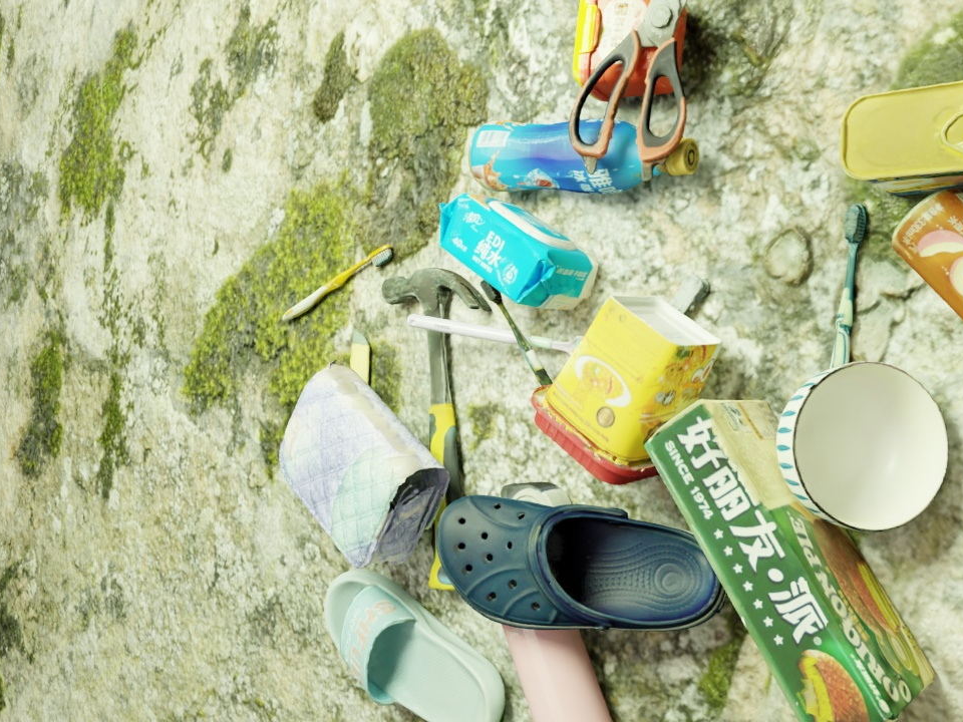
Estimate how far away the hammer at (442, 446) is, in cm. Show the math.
Opposite edges: (399, 276), (450, 591)
Actual size across the line of sight: about 32.0 cm
Apparent size = sqrt((450 - 399)^2 + (591 - 276)^2) = 319 px
Focal length: about 920 px
Depth = focal length * actual size / apparent size = 920 * 32.0 / 319 = 92.3 cm
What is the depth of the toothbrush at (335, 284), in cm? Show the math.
Opposite edges: (281, 317), (393, 249)
Actual size across the line of sight: about 14.8 cm
Apparent size = sqrt((393 - 281)^2 + (317 - 249)^2) = 131 px
Depth = focal length * actual size / apparent size = 920 * 14.8 / 131 = 103.9 cm
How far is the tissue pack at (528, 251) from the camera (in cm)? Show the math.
Opposite edges: (442, 203), (585, 298)
Actual size across the line of sight: about 15.6 cm
Apparent size = sqrt((585 - 442)^2 + (298 - 203)^2) = 172 px
Depth = focal length * actual size / apparent size = 920 * 15.6 / 172 = 83.4 cm
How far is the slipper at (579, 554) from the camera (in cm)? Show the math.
Opposite edges: (438, 554), (720, 584)
Actual size across the line of sight: about 23.2 cm
Apparent size = sqrt((720 - 438)^2 + (584 - 554)^2) = 284 px
Depth = focal length * actual size / apparent size = 920 * 23.2 / 284 = 75.2 cm
